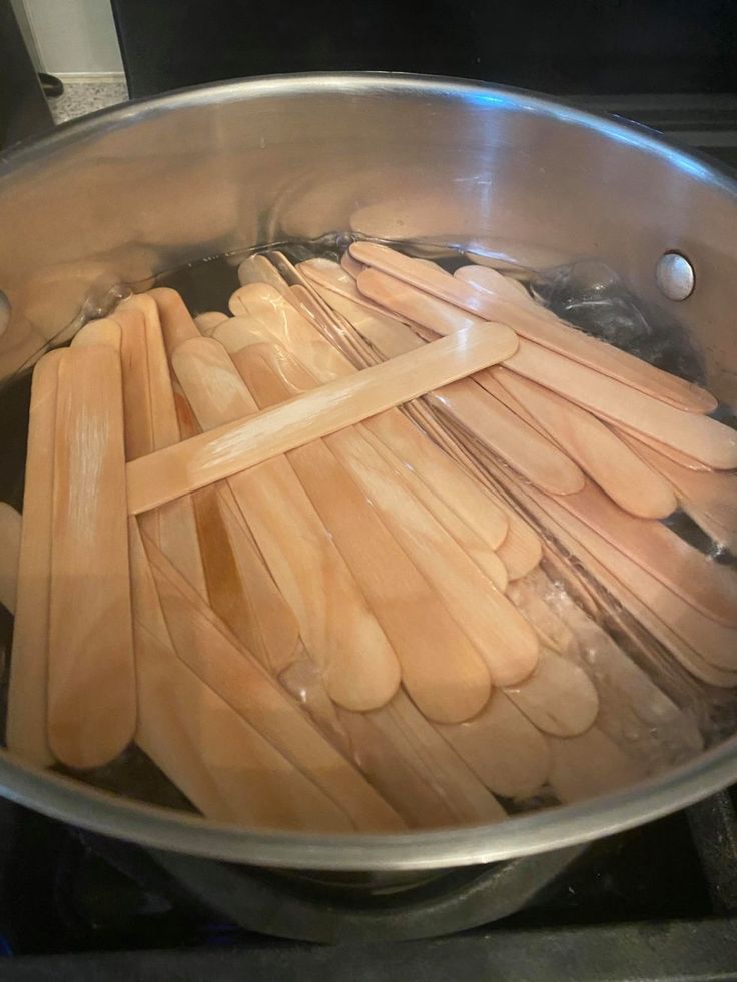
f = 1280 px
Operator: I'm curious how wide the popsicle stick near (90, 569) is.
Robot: 1.9 centimetres
